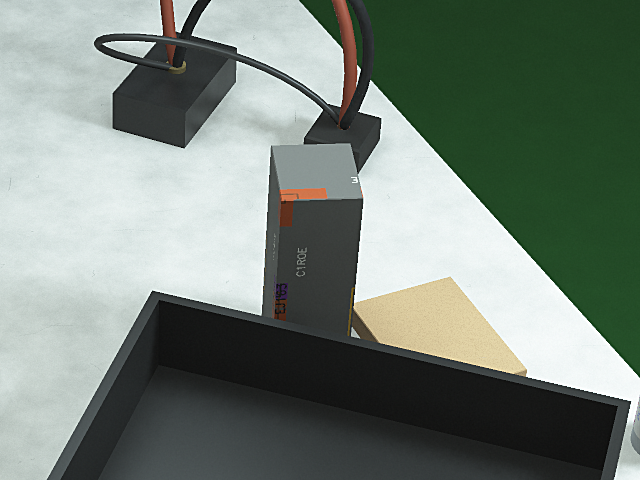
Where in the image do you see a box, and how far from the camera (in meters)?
(312,236), 1.534 meters

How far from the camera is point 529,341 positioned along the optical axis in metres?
1.679

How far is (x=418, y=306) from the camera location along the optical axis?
65.91 inches

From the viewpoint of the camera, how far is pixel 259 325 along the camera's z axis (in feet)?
5.129

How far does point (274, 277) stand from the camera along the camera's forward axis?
1571mm

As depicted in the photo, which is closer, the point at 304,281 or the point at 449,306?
the point at 304,281

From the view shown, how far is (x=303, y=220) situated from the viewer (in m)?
1.523

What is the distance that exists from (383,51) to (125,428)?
198.5 cm

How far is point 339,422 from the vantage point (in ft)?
5.184

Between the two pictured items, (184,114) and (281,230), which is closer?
(281,230)

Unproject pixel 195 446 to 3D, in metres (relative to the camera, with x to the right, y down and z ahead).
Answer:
(-0.100, 0.166, 1.548)

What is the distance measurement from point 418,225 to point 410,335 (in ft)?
0.600

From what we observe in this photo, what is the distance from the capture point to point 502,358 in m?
1.627

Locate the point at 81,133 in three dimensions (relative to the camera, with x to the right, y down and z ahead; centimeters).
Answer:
(-23.4, -10.4, 188.2)

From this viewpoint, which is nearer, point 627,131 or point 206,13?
point 206,13

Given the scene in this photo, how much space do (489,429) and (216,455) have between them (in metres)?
0.223

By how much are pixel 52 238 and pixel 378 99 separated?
0.395 metres

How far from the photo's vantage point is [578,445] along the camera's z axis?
1.546 metres
